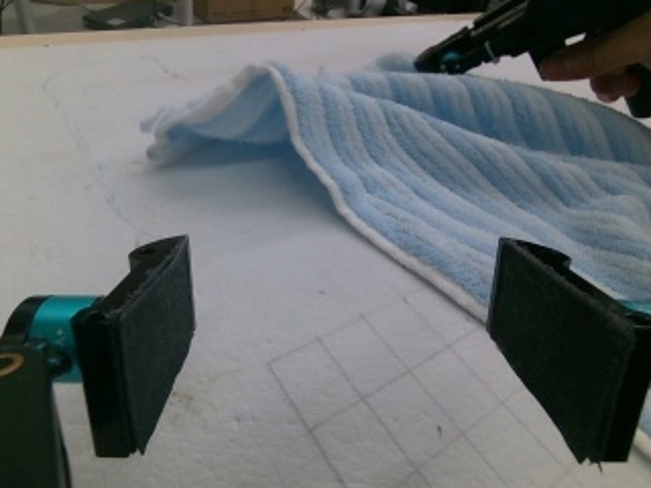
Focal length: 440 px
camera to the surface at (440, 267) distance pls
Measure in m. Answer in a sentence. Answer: The distance from the camera to the surface at (440, 267) is 0.186 m.
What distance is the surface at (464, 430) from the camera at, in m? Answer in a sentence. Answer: From the viewpoint of this photo, the surface at (464, 430) is 0.136 m away.
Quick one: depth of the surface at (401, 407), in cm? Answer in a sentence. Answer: The z-distance from the camera to the surface at (401, 407) is 13.7 cm.
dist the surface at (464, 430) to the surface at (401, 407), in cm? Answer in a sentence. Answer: The actual distance between the surface at (464, 430) and the surface at (401, 407) is close to 2.0 cm.
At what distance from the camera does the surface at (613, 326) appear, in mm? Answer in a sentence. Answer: Measured from the camera, the surface at (613, 326) is 68 mm away.
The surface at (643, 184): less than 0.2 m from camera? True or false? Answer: False
